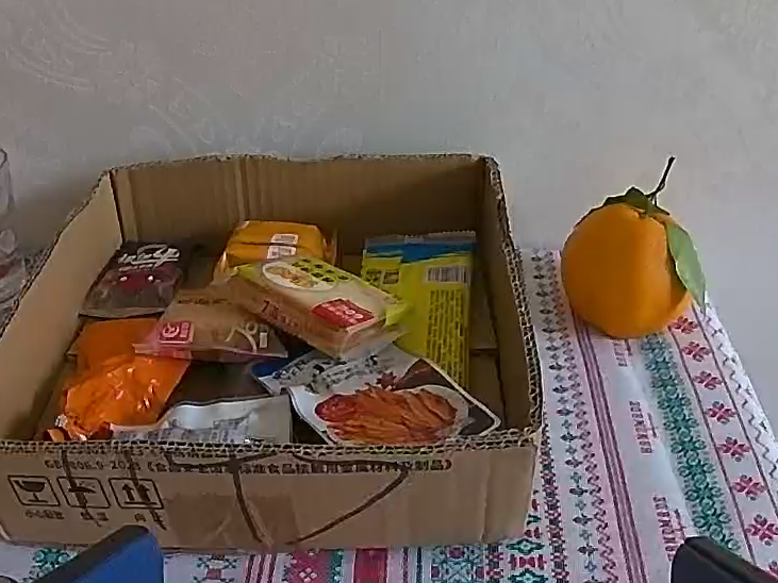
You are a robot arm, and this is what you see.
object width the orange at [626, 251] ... 8.1 cm
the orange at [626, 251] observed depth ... 44.1 cm
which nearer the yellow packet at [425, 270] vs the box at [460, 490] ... the box
